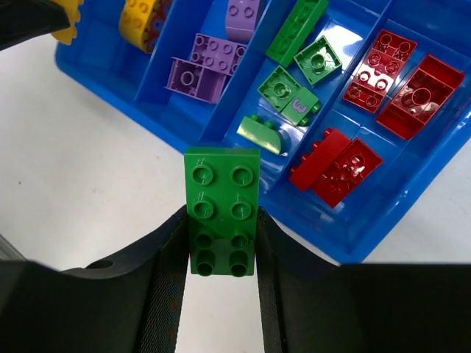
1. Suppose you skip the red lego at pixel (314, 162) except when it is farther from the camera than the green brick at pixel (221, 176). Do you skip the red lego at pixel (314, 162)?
No
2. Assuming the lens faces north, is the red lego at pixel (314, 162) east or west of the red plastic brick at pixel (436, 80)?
West
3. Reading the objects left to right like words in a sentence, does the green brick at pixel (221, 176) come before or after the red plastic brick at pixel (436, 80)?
Before
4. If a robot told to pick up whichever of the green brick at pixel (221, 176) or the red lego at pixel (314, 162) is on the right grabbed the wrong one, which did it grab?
The green brick
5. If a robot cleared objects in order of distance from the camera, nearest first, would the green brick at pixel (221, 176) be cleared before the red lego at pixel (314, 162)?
Yes
